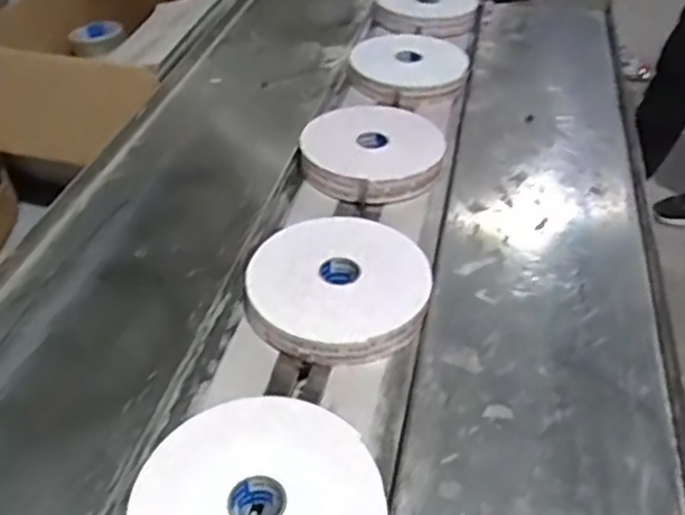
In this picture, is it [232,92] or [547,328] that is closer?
[547,328]

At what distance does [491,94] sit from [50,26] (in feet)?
2.444

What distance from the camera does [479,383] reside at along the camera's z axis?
58.2cm

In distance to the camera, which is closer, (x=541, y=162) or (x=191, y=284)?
(x=191, y=284)

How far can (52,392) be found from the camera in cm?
57.0

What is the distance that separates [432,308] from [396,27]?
675mm

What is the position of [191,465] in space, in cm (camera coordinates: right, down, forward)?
(-11.0, 15.2, 50.8)

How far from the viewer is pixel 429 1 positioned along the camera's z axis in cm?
113.5

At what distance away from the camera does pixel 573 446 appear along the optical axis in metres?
0.542

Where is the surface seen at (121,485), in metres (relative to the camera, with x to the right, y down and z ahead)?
(-0.163, 0.168, 0.509)

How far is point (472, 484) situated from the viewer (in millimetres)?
515

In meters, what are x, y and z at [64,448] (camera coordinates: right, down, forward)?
(-0.213, 0.146, 0.530)

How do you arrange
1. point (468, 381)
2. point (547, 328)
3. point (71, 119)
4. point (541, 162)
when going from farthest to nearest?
point (71, 119) → point (541, 162) → point (547, 328) → point (468, 381)

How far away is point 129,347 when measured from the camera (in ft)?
1.985

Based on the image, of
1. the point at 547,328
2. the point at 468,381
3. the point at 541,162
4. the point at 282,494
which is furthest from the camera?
the point at 541,162

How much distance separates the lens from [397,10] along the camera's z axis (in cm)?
114.1

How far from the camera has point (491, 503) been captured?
0.503 m

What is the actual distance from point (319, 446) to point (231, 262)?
0.793 ft

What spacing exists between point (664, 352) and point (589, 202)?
0.217 metres

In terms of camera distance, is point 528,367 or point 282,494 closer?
point 282,494

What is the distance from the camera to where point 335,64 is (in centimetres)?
99.3

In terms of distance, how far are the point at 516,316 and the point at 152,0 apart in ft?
2.724

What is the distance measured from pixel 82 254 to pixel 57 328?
0.102m
